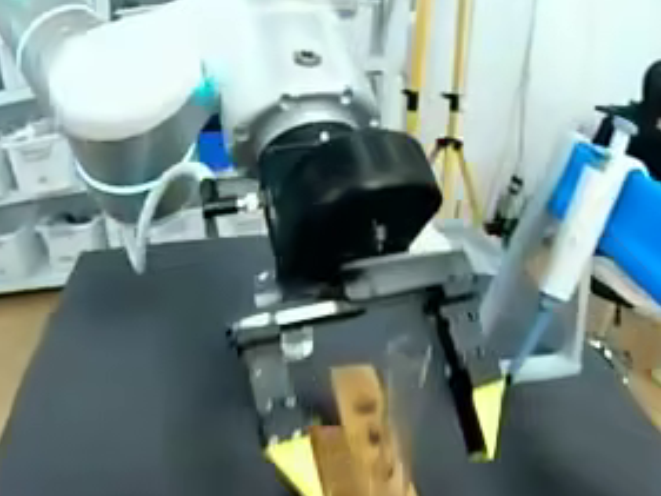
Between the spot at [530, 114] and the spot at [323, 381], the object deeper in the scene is the spot at [530, 114].
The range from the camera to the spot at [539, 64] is 8.0 feet.
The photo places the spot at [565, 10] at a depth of 7.6 feet.
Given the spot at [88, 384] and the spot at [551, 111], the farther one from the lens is the spot at [551, 111].
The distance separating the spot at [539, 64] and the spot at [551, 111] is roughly 0.9 feet.
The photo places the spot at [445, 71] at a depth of 7.7 feet.
